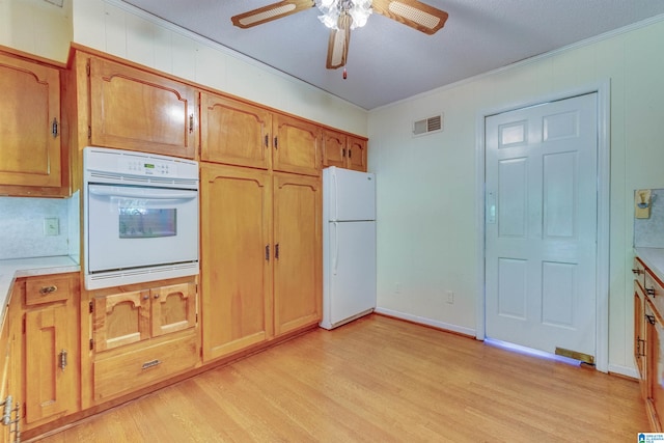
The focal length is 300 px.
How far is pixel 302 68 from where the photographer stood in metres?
2.71

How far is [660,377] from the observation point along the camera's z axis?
1.30 metres

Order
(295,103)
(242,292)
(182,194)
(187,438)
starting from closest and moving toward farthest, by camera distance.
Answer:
1. (187,438)
2. (182,194)
3. (242,292)
4. (295,103)

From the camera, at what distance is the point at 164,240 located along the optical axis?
6.38 ft

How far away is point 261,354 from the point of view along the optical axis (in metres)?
2.56

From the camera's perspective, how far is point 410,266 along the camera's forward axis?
3.34 meters

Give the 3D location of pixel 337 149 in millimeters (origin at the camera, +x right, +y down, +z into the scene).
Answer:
(63, -796, 3311)

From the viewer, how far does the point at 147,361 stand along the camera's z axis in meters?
1.91

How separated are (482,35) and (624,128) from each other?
1222mm

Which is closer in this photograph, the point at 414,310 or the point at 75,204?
the point at 75,204

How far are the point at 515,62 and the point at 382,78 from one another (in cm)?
115

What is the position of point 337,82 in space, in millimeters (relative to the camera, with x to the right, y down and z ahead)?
(57, -1388, 2971)

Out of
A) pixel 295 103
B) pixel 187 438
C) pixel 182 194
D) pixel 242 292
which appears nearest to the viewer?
pixel 187 438

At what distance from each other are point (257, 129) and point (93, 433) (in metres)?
2.25

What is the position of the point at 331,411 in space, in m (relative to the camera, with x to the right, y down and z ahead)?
(0.00, 1.17, 1.83)

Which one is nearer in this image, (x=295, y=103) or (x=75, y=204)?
(x=75, y=204)

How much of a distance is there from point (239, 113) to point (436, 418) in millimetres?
2533

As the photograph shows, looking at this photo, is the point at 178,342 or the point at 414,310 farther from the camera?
the point at 414,310

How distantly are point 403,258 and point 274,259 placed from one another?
152 cm

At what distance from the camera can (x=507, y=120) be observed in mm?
2691

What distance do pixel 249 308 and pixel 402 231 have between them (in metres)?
1.86

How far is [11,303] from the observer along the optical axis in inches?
54.8

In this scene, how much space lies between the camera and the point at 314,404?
1.90 metres
